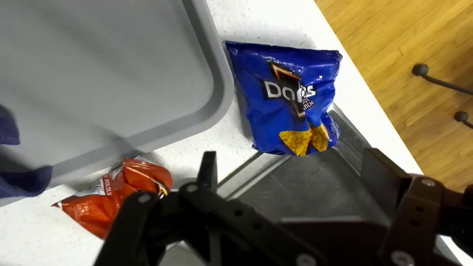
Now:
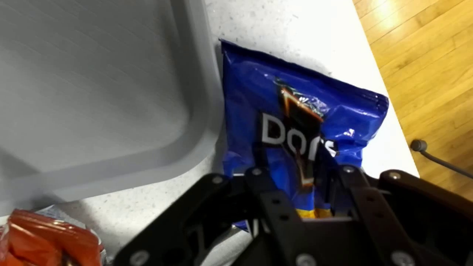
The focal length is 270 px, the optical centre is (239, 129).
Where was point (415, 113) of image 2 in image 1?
[416, 38]
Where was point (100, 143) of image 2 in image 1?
[158, 114]
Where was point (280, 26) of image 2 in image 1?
[262, 19]
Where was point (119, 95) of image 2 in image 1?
[166, 82]
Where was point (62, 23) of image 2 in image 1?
[126, 44]
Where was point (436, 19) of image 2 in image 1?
out of view
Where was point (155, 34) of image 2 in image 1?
[183, 40]
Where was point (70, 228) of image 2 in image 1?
[154, 166]
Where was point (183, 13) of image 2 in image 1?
[199, 26]
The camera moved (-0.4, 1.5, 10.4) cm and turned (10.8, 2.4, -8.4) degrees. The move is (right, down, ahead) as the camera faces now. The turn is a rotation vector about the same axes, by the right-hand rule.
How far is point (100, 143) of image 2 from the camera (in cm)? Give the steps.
Match in image 1: (158, 114)
Lens distortion: small
Without the rotation = (158, 114) rotated by (-10.8, -2.4, 8.4) degrees = (145, 152)
Parallax in x = 145 − 100 = 45 px
Pixels from centre = 145 − 239 = -94 px
Depth = (focal length × move right − pixels from centre × move ahead) ÷ parallax = (270 × (-0.4) − (-94) × 10.4) ÷ 45 = (-108 − (-977.6)) ÷ 45 = 869.6 ÷ 45 = 19.3 cm
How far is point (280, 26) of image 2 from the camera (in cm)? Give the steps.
Match in image 1: (262, 19)
Lens distortion: small
Without the rotation = (262, 19) rotated by (-10.8, -2.4, 8.4) degrees = (261, 78)
Parallax in y = 78 − 26 = 52 px
Pixels from centre = 78 − 129 = -51 px
Depth = (focal length × move down − pixels from centre × move ahead) ÷ parallax = (270 × 1.5 − (-51) × 10.4) ÷ 52 = (405 − (-530.4)) ÷ 52 = 935.4 ÷ 52 = 18.0 cm
